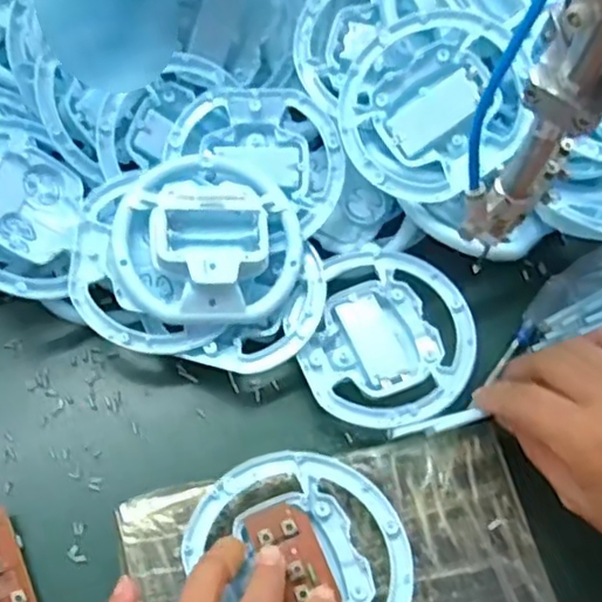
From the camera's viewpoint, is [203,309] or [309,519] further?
[203,309]

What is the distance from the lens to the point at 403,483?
36.9 cm

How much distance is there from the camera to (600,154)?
15.70 inches

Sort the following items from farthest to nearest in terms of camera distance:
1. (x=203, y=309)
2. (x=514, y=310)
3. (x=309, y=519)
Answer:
(x=514, y=310) → (x=203, y=309) → (x=309, y=519)

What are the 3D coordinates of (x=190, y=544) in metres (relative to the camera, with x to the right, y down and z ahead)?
(-0.052, 0.114, 0.331)

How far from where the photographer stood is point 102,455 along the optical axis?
384 millimetres

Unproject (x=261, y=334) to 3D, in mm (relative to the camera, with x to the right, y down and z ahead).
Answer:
(-22, 19, 405)

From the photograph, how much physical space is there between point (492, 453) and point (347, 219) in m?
0.162

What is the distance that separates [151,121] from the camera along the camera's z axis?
42.9 cm

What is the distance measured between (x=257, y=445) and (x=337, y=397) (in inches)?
2.10

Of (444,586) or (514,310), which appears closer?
(444,586)

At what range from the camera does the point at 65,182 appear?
41.2 centimetres

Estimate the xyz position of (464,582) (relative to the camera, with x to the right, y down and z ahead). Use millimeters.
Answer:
(80, 137, 349)

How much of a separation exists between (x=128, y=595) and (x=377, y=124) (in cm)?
28.1

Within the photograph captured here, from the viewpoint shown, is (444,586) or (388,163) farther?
(388,163)

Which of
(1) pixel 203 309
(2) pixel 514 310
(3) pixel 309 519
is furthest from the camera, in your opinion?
(2) pixel 514 310

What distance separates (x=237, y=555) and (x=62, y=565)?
0.339ft

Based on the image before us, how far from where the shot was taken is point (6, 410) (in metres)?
0.392

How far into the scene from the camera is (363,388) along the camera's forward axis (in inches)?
15.65

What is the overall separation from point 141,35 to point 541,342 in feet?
0.985

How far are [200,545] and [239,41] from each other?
0.995 ft

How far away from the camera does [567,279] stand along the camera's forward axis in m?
0.442

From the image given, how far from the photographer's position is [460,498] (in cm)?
36.6
